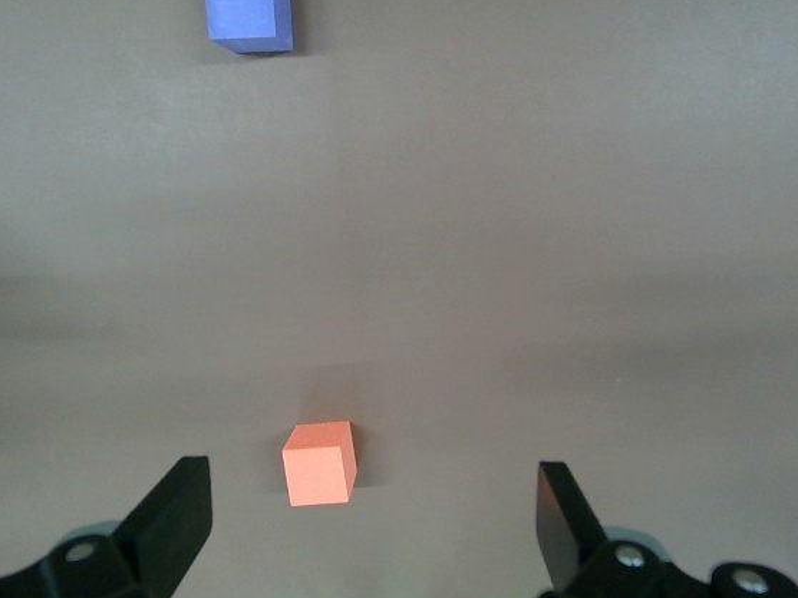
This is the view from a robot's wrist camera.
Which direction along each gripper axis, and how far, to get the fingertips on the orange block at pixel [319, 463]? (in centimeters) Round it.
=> The hand-frame displacement from the fingertips to the orange block at pixel [319, 463] is 8 cm to the left, 18 cm down and 37 cm forward.
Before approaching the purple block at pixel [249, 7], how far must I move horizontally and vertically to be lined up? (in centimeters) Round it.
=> About 13 cm to the left and 25 cm up.
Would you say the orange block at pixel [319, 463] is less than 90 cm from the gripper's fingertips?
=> Yep.
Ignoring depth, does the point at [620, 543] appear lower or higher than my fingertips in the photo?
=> The point at [620, 543] is lower in the photo.
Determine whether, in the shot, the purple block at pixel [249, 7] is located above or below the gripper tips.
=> The purple block at pixel [249, 7] appears above the gripper tips in the shot.
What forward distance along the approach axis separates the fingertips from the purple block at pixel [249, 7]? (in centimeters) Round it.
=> The purple block at pixel [249, 7] is 34 cm ahead.
